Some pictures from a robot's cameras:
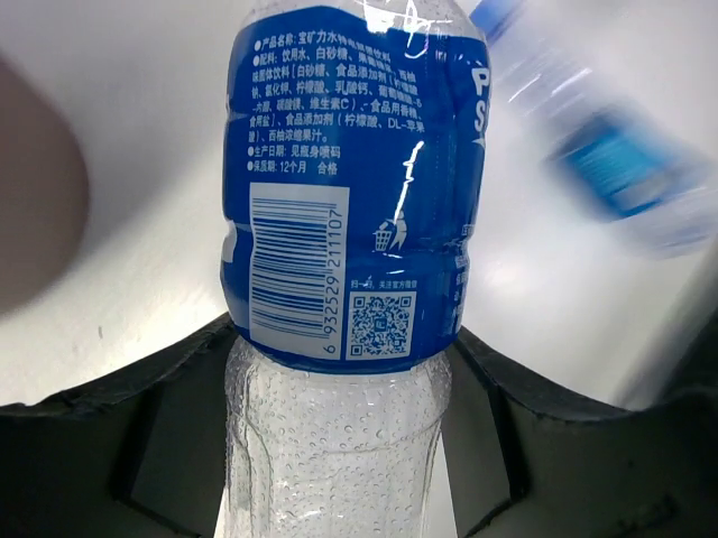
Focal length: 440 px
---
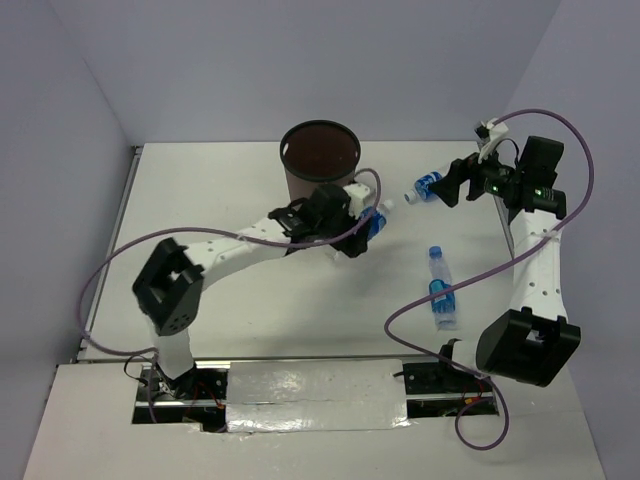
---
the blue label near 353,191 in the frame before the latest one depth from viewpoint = 9.1 centimeters
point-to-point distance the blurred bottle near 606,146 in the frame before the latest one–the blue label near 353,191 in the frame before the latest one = 25.3 centimeters
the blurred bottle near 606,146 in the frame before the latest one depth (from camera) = 27.8 centimeters
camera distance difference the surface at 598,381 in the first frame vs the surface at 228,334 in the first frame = 20.5 centimeters
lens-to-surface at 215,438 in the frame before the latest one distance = 11.2 centimeters
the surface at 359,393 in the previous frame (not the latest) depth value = 11.1 centimeters
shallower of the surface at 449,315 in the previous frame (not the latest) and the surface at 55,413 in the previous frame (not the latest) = The surface at 55,413 in the previous frame (not the latest)
